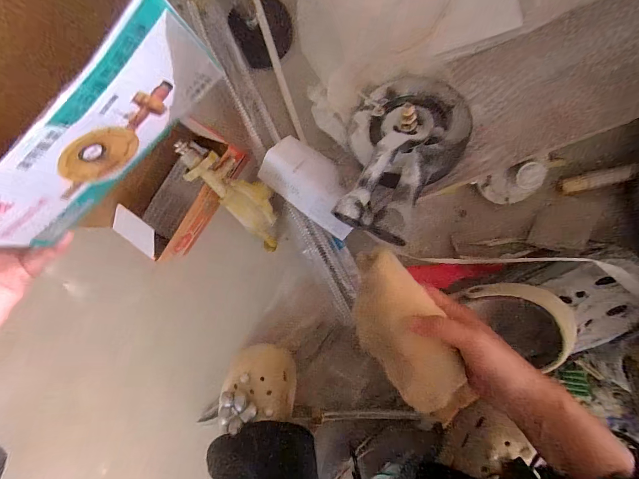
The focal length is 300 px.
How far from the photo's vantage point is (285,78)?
16.38 inches

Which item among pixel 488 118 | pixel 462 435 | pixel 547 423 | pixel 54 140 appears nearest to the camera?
pixel 54 140

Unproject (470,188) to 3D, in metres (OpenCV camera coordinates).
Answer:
(0.201, -0.068, 0.405)

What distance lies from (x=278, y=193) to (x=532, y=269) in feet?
1.099

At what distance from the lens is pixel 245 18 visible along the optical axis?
0.384m

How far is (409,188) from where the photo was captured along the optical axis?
0.285m

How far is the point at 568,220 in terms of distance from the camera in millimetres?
370

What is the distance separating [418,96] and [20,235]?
38.5cm

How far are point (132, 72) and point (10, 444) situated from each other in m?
0.695

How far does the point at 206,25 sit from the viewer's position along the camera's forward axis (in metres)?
0.387

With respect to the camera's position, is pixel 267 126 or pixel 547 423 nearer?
pixel 547 423

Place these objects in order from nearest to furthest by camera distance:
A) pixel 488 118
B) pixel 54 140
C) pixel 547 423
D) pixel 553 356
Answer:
pixel 54 140
pixel 547 423
pixel 553 356
pixel 488 118

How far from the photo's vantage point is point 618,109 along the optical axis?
1.057ft

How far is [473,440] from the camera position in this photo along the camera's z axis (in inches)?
15.00

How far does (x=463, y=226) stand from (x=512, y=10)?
27.6 centimetres

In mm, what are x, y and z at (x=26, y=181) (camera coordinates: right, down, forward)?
(-156, -31, 161)

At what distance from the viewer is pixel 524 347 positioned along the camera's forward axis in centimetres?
32.6

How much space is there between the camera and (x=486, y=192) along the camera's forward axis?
380mm

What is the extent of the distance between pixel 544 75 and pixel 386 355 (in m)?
0.366

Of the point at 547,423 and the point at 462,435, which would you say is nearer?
the point at 547,423

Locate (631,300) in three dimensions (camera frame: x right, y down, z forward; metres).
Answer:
(0.342, 0.067, 0.332)

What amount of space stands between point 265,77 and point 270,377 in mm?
405

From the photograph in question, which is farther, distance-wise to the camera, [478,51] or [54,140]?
[478,51]
